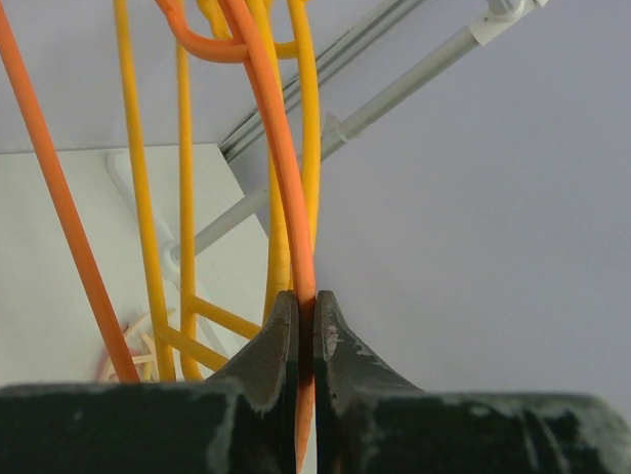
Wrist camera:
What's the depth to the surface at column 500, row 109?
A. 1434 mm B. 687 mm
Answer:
B.
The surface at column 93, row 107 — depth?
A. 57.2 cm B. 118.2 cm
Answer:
A.
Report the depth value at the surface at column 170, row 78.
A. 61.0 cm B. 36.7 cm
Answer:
A.
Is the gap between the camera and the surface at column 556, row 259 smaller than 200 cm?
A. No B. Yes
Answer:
B.
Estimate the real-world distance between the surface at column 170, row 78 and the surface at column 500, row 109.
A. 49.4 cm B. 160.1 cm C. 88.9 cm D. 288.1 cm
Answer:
A.
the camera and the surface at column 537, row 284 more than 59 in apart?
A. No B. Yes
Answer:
A.
